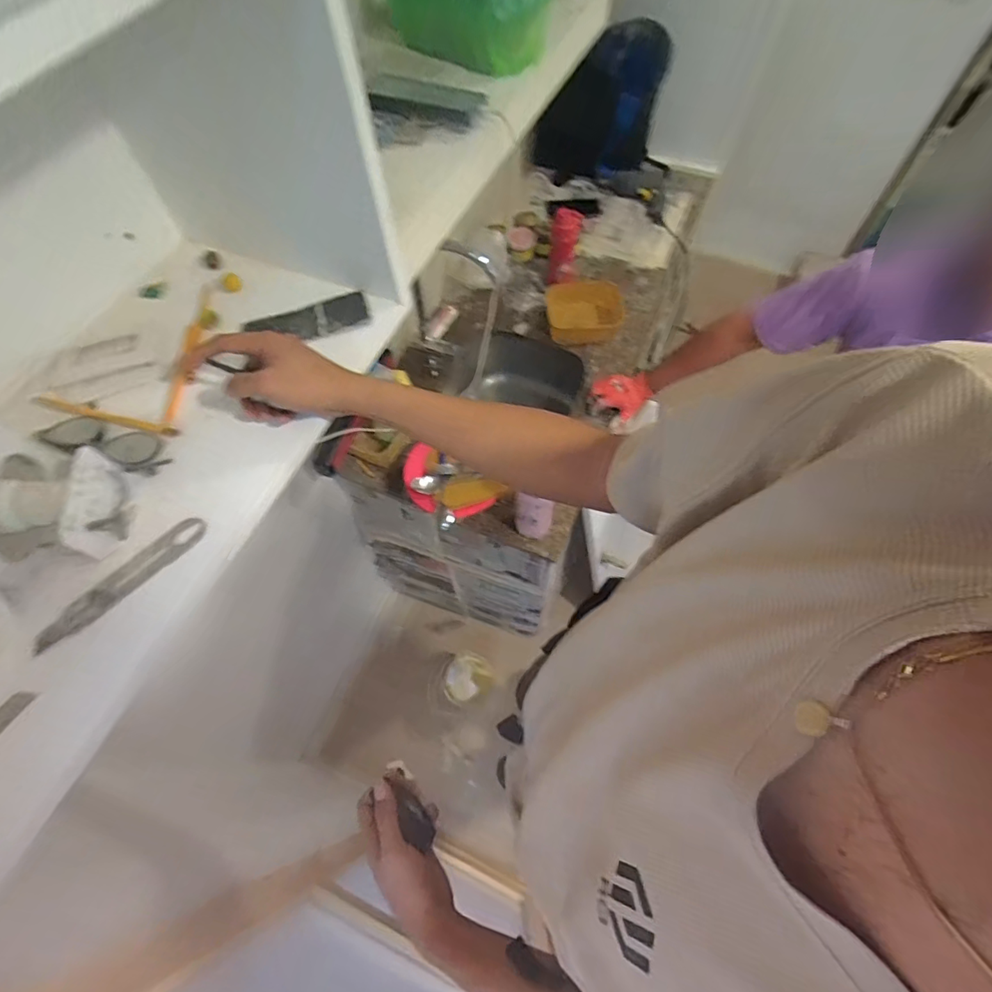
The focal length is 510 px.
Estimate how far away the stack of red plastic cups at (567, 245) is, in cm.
137.2
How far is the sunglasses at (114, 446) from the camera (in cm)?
52.0
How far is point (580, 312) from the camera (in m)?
1.334
